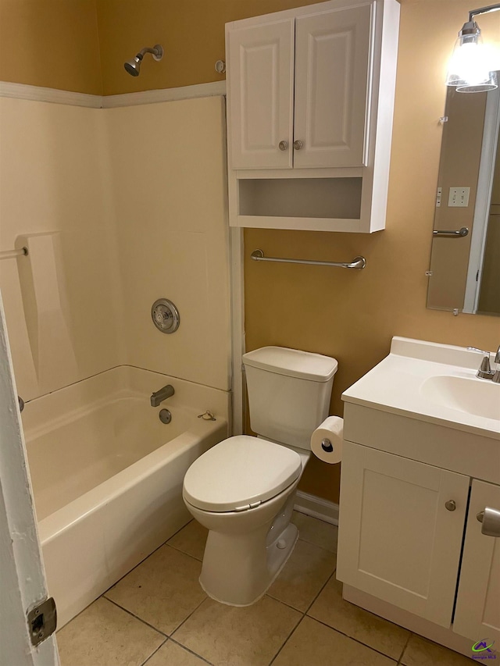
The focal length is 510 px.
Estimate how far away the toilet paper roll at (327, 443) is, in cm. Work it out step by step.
Edges: (331, 416), (327, 463)
Actual span ≈ 16.3 cm
Span in the image = √((331 − 327)² + (463 − 416)²) = 47 px
Depth = focal length × actual span / span in the image = 510 × 16.3 / 47 = 176.9 cm
